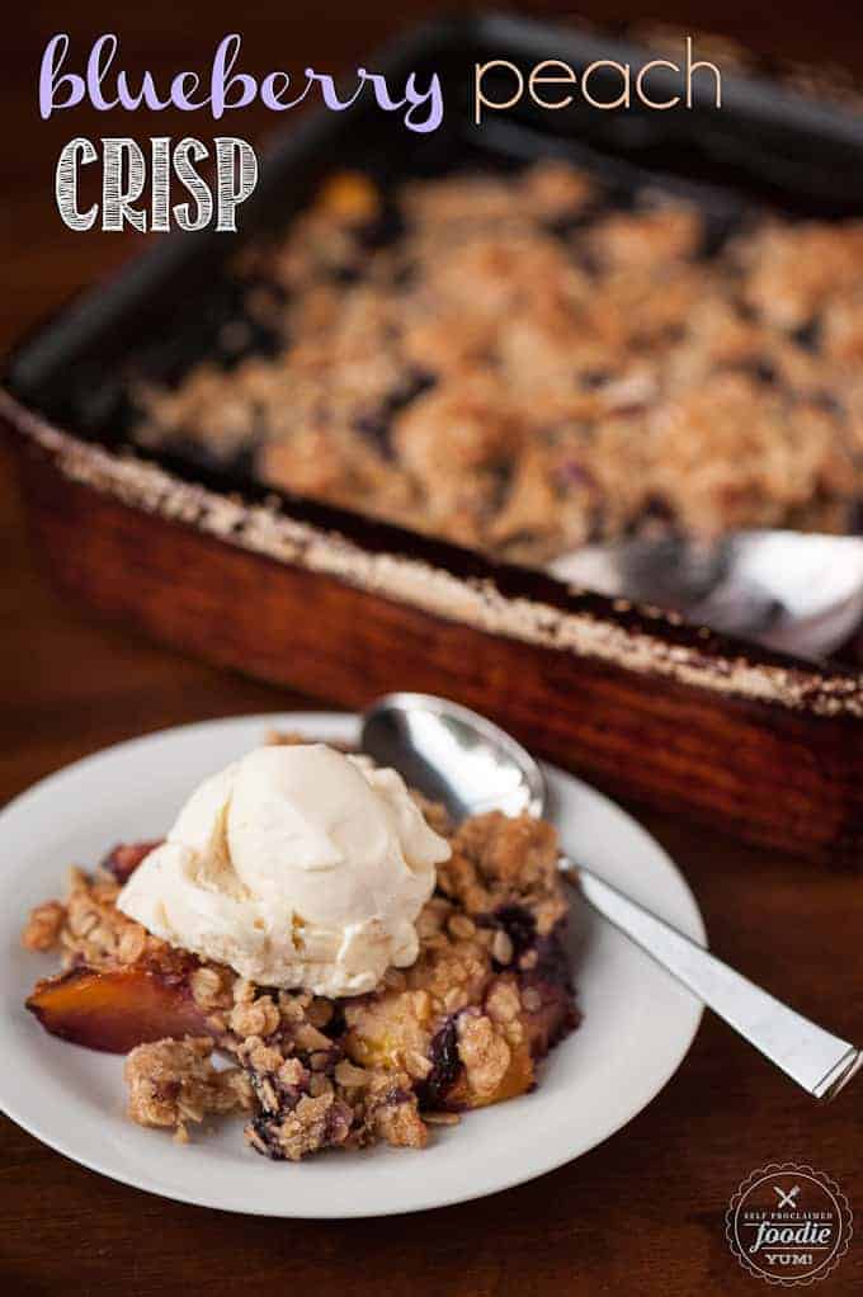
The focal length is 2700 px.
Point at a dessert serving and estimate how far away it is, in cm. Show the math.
Location: (315, 958)
Endpoints: (32, 947), (565, 951)
Size in the image = sqrt((565 - 32)**2 + (951 - 947)**2) = 533 px
Actual size ~ 11.1 cm
Distance = focal length * actual size / size in the image = 2700 * 11.1 / 533 = 56.2 cm
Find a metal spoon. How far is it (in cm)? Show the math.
Location: (514, 787)
Endpoints: (382, 698), (842, 1086)
Size in the image = sqrt((842 - 382)**2 + (1086 - 698)**2) = 602 px
Actual size ~ 14.1 cm
Distance = focal length * actual size / size in the image = 2700 * 14.1 / 602 = 63.2 cm
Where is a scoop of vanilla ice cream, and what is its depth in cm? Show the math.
Location: (293, 871)
Endpoints: (125, 886), (447, 858)
Size in the image = sqrt((447 - 125)**2 + (886 - 858)**2) = 323 px
Actual size ~ 6.7 cm
Distance = focal length * actual size / size in the image = 2700 * 6.7 / 323 = 56.0 cm
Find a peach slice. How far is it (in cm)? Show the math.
Location: (117, 1008)
Endpoints: (27, 1004), (206, 1013)
Size in the image = sqrt((206 - 27)**2 + (1013 - 1004)**2) = 179 px
Actual size ~ 3.7 cm
Distance = focal length * actual size / size in the image = 2700 * 3.7 / 179 = 55.8 cm
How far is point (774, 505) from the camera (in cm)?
71.6
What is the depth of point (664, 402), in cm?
74.4
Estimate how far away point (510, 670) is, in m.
0.649
